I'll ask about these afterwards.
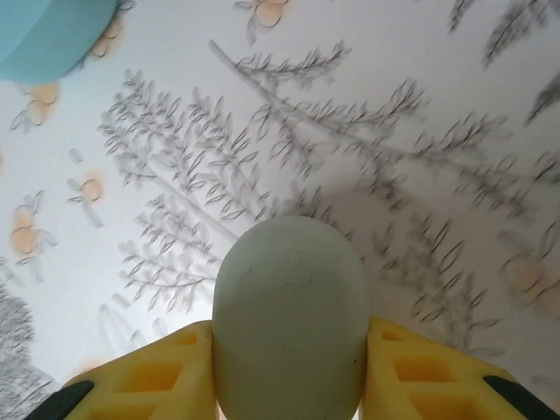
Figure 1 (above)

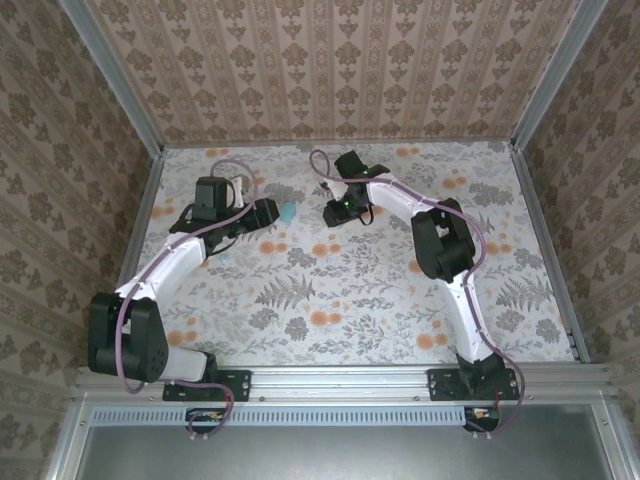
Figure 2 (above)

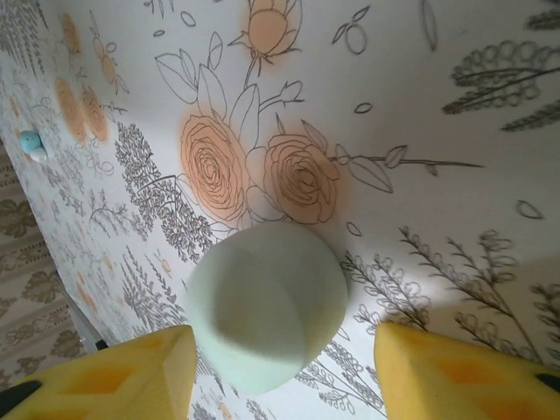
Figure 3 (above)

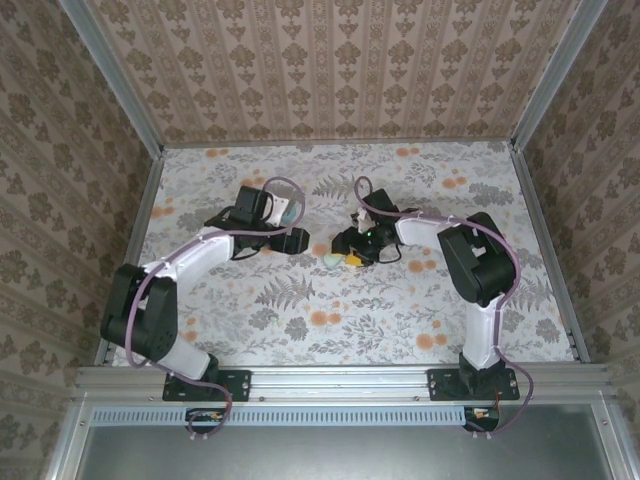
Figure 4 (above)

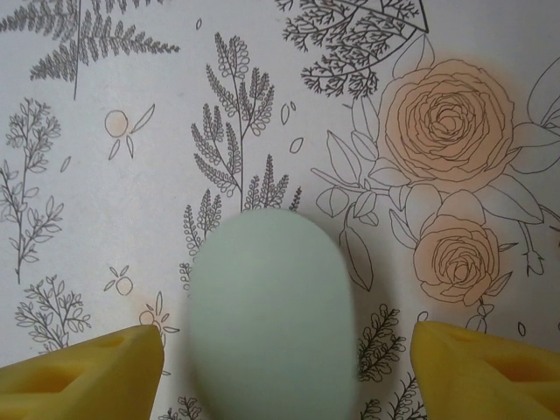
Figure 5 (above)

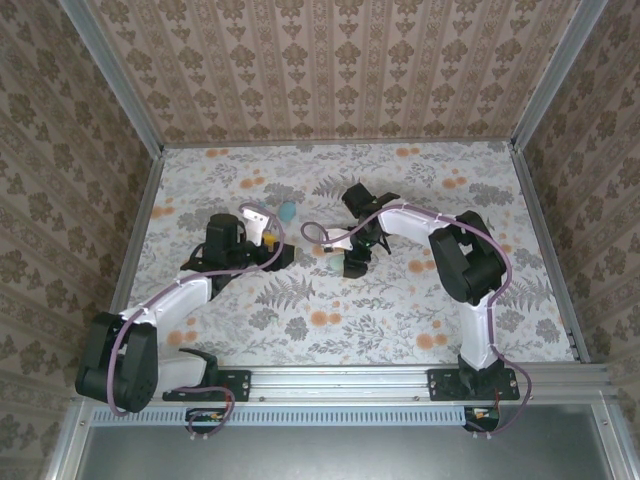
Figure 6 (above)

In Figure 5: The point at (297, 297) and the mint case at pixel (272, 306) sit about 8 mm from each other.
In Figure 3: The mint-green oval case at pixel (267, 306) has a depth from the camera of 83 mm.
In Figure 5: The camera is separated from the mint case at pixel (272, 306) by 97 mm.
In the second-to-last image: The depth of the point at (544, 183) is 102 mm.
